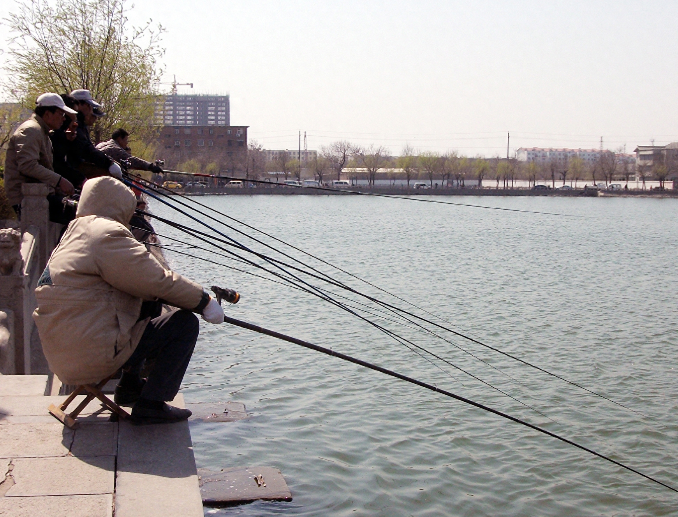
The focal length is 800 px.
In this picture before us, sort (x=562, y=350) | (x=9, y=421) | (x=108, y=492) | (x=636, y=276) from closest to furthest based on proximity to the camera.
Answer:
1. (x=108, y=492)
2. (x=9, y=421)
3. (x=562, y=350)
4. (x=636, y=276)

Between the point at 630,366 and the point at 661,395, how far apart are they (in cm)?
150

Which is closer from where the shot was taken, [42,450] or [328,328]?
[42,450]

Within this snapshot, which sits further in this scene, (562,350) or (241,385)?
(562,350)

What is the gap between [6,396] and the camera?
213 inches

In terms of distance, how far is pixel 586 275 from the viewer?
23.1 m

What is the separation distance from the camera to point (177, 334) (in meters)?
4.77

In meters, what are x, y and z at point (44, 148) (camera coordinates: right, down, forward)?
(-3.01, -1.13, 8.26)

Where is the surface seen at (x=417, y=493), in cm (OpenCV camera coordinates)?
(70, 208, 704)

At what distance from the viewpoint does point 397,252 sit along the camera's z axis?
98.1 feet

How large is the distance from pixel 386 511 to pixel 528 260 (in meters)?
21.9

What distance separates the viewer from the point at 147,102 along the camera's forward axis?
2677cm

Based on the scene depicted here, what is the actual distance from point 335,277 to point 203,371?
34.6 feet

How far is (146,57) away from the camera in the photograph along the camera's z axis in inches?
1013

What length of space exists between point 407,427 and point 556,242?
28.8 meters

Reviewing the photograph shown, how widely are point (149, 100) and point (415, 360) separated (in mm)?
18073

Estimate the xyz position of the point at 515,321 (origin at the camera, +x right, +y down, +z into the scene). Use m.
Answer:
(3.38, 1.21, 15.19)

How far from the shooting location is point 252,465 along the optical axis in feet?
24.3

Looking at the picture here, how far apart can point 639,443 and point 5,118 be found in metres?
44.0

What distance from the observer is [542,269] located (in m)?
24.4

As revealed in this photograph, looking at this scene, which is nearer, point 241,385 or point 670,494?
point 670,494

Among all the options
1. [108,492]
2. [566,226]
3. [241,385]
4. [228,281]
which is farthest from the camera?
[566,226]

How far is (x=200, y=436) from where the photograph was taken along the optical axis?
8.20 meters
